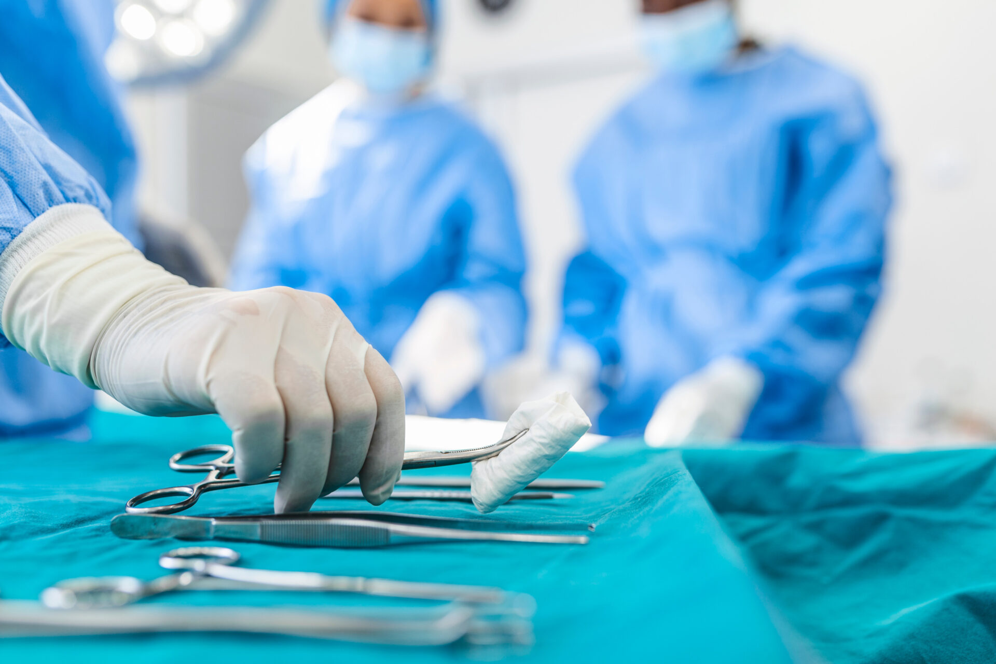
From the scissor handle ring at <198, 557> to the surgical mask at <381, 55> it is 94 centimeters.
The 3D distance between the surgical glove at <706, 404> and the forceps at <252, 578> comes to 62 centimeters.
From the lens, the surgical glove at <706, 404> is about 92 centimeters away.
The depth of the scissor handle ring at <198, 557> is 40 centimeters.
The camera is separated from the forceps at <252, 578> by 37 centimeters.
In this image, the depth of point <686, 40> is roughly 111 centimeters.
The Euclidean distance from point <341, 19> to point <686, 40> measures 43 centimeters.
